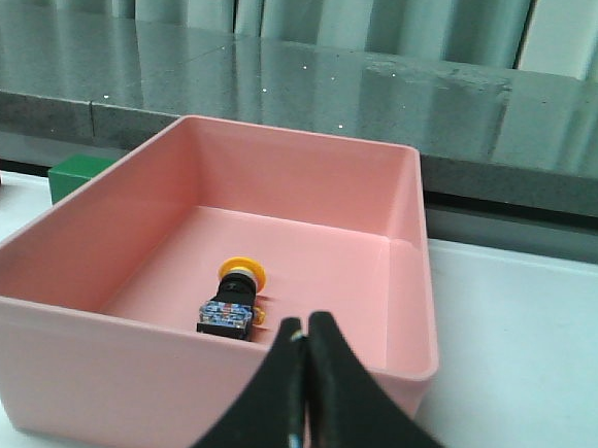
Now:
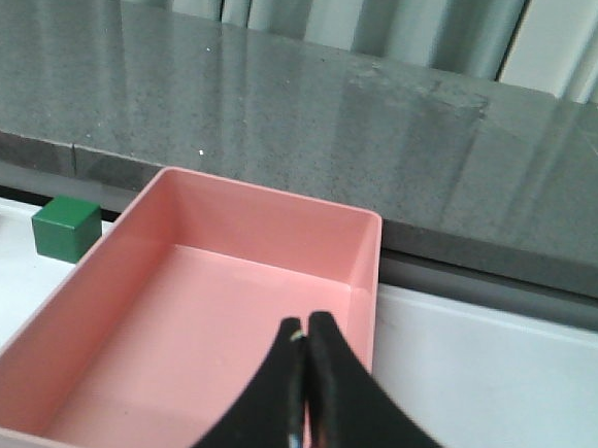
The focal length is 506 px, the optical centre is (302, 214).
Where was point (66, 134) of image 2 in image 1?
[83, 95]
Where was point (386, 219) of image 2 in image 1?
[423, 155]
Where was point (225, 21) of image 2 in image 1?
[238, 32]
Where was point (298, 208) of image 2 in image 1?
[327, 146]
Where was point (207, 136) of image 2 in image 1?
[227, 99]
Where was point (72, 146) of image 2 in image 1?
[90, 104]
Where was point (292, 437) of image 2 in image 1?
on the gripper
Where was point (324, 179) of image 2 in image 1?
[352, 128]
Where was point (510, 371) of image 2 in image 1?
[581, 307]
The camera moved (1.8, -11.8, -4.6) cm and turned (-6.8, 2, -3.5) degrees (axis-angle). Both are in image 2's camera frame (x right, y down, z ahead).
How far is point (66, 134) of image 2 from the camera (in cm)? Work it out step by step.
Same point in image 1: (83, 95)
Lens distortion: small
Corrected for the turn = (83, 95) rotated by (6.8, -2, 3.5) degrees = (63, 12)
Shift in y = 12 - 134 = -122 px
Pixels from centre = 12 - 214 = -202 px
Depth = (focal length × move down - pixels from centre × move ahead) / shift = (506 × (-11.8) - (-202) × (-4.6)) / (-122) = (-5970.8 - 929.2) / (-122) = -6900 / (-122) = 56.6 cm
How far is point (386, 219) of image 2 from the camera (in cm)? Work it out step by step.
Same point in image 1: (423, 155)
Lens distortion: small
Corrected for the turn = (423, 155) rotated by (6.8, -2, 3.5) degrees = (412, 101)
Shift in y = 101 - 219 = -118 px
Pixels from centre = 101 - 214 = -113 px
Depth = (focal length × move down - pixels from centre × move ahead) / shift = (506 × (-11.8) - (-113) × (-4.6)) / (-118) = (-5970.8 - 519.8) / (-118) = -6490.6 / (-118) = 55.0 cm
